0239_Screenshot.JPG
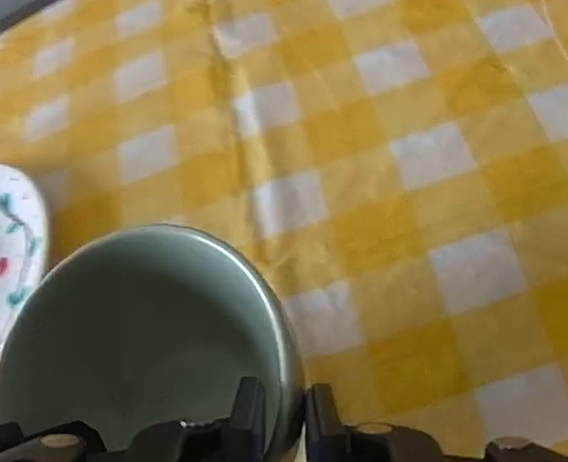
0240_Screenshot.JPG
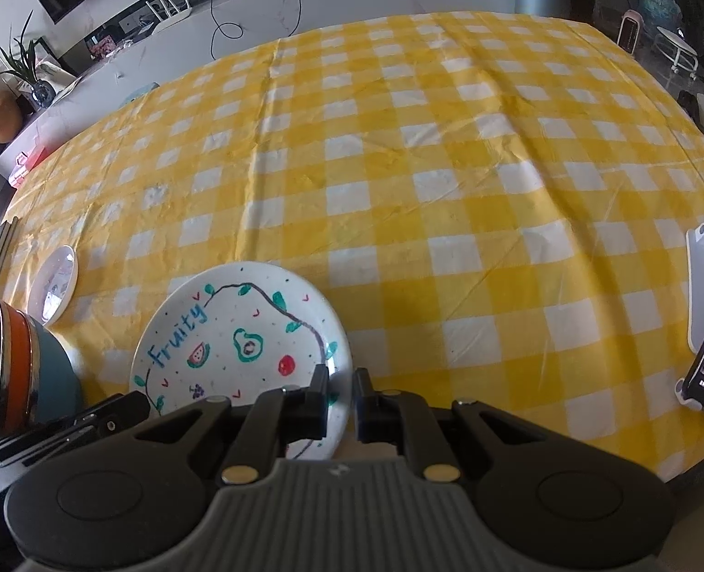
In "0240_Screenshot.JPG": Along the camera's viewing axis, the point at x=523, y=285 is 18.7 centimetres out.
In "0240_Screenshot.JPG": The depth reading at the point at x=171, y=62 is 114.0 centimetres.
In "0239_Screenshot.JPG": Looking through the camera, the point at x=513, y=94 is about 25.7 centimetres away.
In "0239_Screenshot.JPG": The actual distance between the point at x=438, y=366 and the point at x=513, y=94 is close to 12.4 centimetres.
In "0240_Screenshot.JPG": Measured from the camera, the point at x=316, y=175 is 25.3 centimetres away.
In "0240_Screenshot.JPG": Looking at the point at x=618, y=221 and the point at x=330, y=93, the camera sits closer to the point at x=618, y=221.
